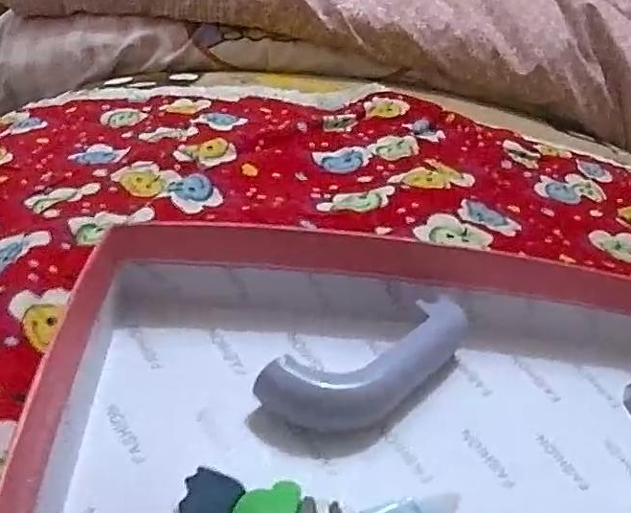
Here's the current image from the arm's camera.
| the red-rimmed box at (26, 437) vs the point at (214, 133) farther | point at (214, 133) |
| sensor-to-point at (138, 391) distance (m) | 0.167 |
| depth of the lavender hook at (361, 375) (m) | 0.161 |
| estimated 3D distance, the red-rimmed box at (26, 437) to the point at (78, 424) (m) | 0.032 |
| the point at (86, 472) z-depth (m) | 0.142 |
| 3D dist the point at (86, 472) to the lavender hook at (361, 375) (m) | 0.081 |
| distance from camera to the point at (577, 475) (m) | 0.162 |
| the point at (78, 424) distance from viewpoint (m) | 0.149 |
